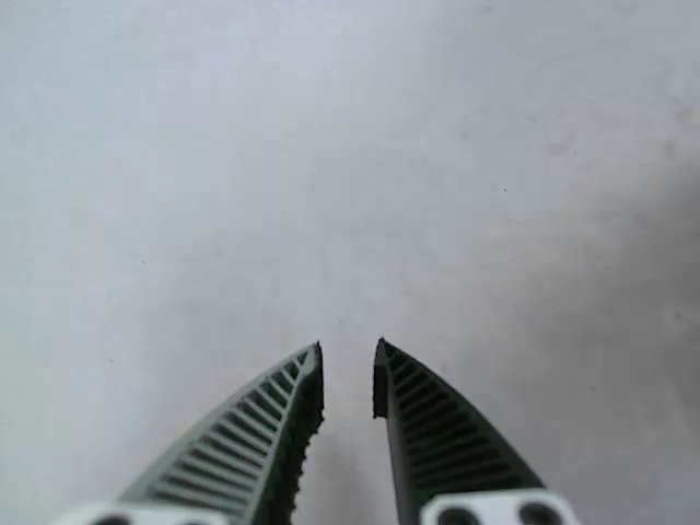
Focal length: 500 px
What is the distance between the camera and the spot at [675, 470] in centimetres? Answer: 15.8 centimeters
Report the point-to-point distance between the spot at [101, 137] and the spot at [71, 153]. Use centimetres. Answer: 1.8 centimeters
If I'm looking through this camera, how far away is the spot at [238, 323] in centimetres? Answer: 21.1 centimeters
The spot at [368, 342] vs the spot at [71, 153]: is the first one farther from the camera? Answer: no
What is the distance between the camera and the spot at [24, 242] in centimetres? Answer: 25.1 centimeters
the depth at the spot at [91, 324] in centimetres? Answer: 22.9 centimeters
